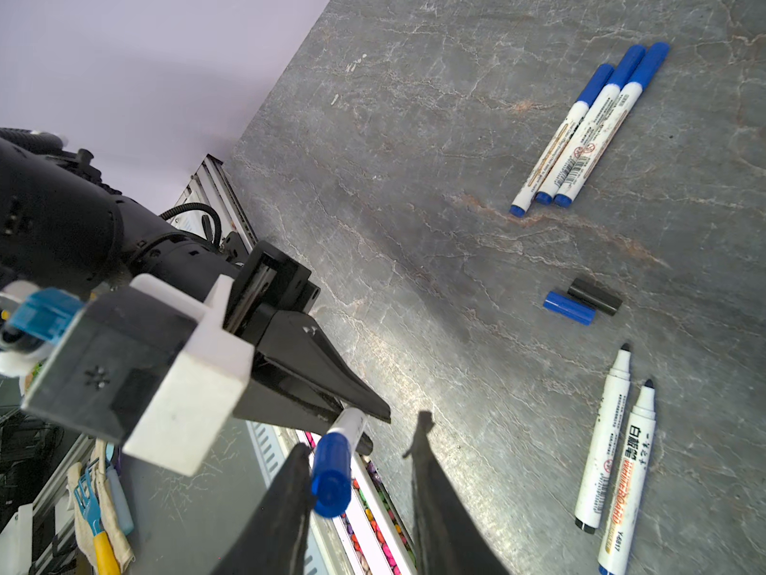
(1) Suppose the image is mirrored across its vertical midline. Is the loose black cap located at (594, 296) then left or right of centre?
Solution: Left.
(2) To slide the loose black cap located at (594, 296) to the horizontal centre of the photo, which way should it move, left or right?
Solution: Left.
